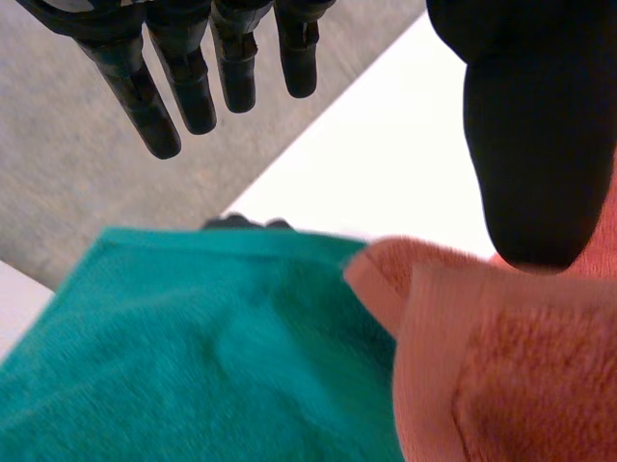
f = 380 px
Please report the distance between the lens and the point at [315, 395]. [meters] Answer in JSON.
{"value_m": 0.177}
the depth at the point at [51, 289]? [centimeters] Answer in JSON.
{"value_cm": 56.6}
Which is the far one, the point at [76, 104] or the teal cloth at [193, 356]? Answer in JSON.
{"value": "point at [76, 104]"}
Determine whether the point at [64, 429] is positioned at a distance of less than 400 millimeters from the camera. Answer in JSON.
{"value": true}
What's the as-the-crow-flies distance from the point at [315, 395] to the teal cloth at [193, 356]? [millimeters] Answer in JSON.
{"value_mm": 65}
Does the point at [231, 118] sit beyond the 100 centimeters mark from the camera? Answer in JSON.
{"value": false}
